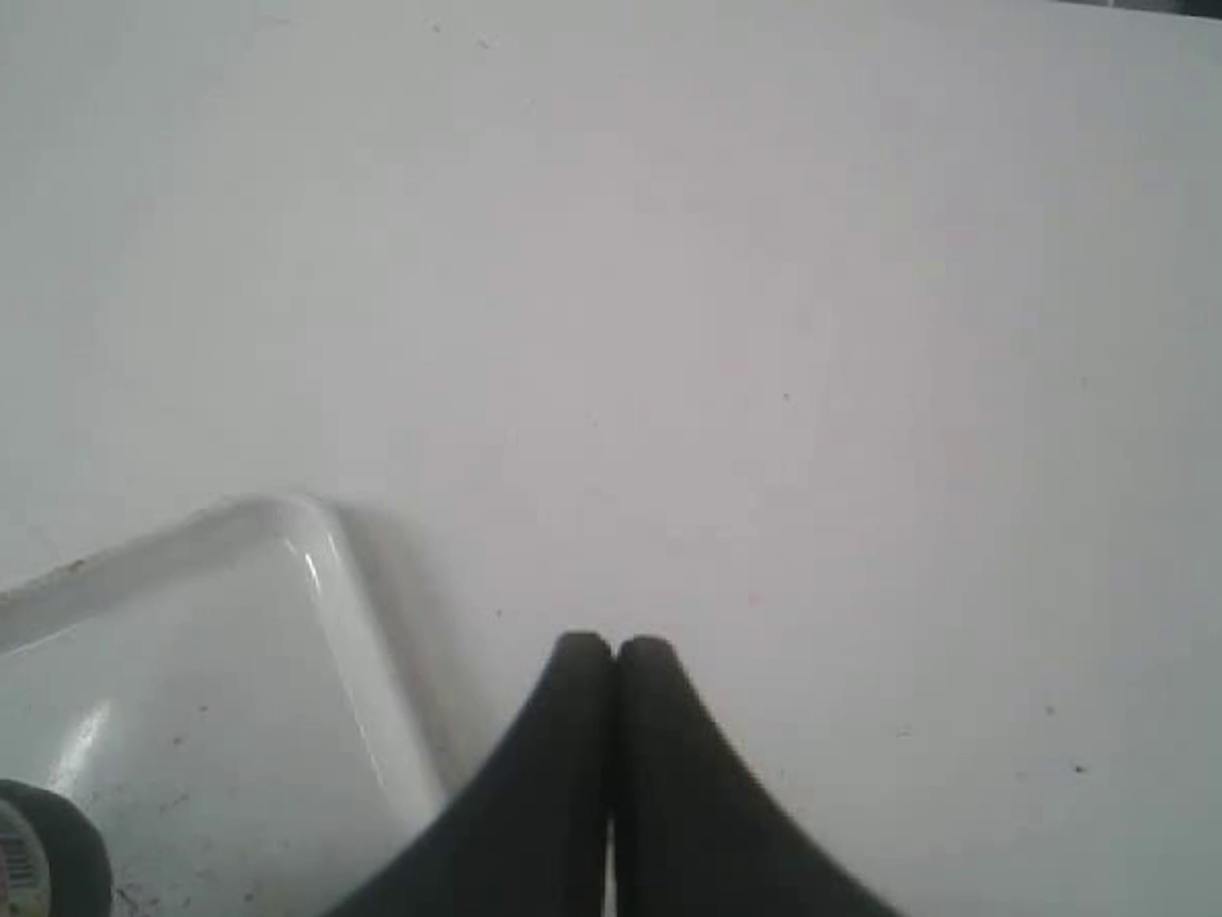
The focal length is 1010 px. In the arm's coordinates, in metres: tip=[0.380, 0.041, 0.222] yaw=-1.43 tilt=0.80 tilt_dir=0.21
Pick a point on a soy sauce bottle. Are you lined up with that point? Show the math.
Soy sauce bottle: pixel (13, 903)
Spot straight below the gripper: (640, 851)
Gap right in the image ≈ -0.139 m
Gap up in the image ≈ -0.019 m
Image right, in the arm's axes = (cos(yaw), sin(yaw)) = (cos(-1.43), sin(-1.43)) = (0.140, -0.990)
Image up, in the arm's axes = (-sin(yaw), cos(yaw)) = (0.990, 0.140)
Move = gap right · image right + gap up · image up = -0.139 · (0.140, -0.990) + (-0.019) · (0.990, 0.140) = (-0.038, 0.135) m
Goal = tip + move = (0.380, 0.041) + (-0.038, 0.135) = (0.342, 0.176) m
Distance to move = √((-0.038)² + 0.135²) = 0.140 m
Lined up (within 0.02 m)? 0.140 ≥ 0.02, so no
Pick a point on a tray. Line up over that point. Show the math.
Tray: pixel (189, 678)
Spot straight below the gripper: (640, 851)
Gap right in the image ≈ -0.149 m
Gap up in the image ≈ 0.051 m
Image right, in the arm's axes = (cos(yaw), sin(yaw)) = (cos(-1.43), sin(-1.43)) = (0.140, -0.990)
Image up, in the arm's axes = (-sin(yaw), cos(yaw)) = (0.990, 0.140)
Move = gap right · image right + gap up · image up = -0.149 · (0.140, -0.990) + 0.051 · (0.990, 0.140) = (0.030, 0.155) m
Goal = tip + move = (0.380, 0.041) + (0.030, 0.155) = (0.410, 0.196) m
Distance to move = √(0.030² + 0.155²) = 0.158 m
Lined up to begin with (within 0.02 m)? 0.158 ≥ 0.02, so no
